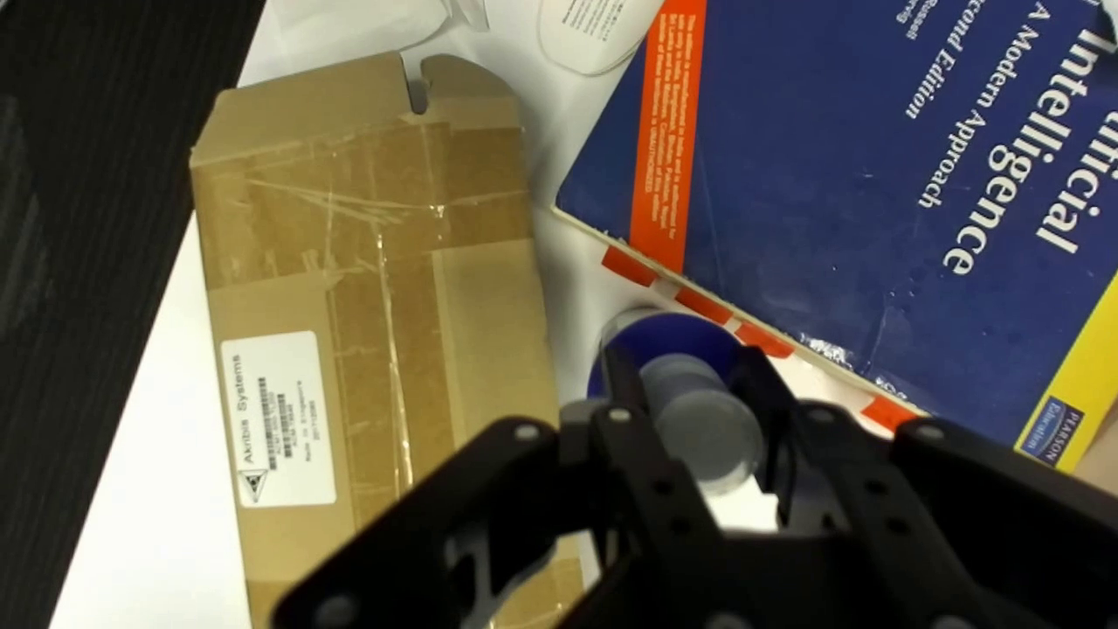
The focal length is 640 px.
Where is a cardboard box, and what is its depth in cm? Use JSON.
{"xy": [362, 195], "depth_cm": 27.1}
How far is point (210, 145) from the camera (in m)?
0.288
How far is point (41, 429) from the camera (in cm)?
124.8
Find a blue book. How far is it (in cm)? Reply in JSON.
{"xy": [848, 160], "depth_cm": 27.0}
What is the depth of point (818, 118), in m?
0.271
